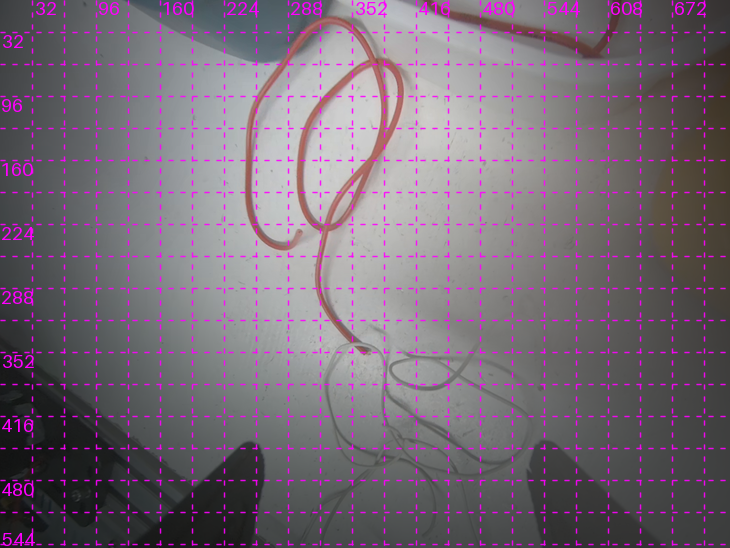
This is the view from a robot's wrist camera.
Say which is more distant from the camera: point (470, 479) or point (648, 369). point (470, 479)
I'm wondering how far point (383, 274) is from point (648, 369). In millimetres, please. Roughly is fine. 133
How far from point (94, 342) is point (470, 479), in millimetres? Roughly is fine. 321
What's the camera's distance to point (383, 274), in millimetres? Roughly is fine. 181
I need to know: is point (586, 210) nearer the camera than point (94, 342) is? yes
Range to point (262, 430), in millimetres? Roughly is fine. 215
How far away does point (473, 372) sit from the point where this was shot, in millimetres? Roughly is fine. 160
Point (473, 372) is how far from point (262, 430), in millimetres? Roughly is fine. 150
